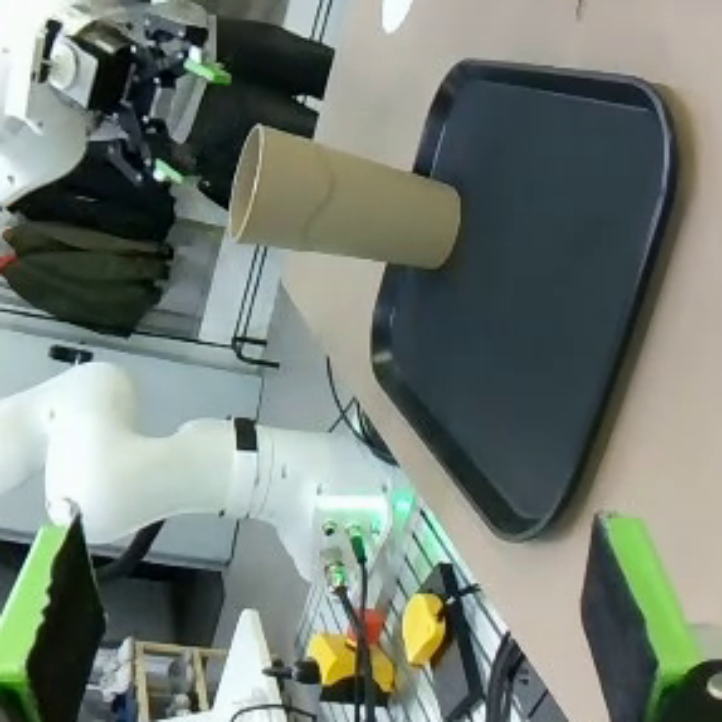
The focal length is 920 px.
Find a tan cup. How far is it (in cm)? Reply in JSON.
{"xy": [308, 194], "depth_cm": 61.6}
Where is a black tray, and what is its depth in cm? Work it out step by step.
Pixel: (499, 345)
Edge pixels: (461, 489), (575, 74)
Size in pixels = √((575 - 461)² + (489 - 74)²) = 430 px
Actual size ≈ 26.4 cm
Depth = focal length × actual size / size in pixels = 920 × 26.4 / 430 = 56.5 cm
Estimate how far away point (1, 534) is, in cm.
443.3
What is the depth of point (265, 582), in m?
3.967
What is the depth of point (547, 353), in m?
0.514
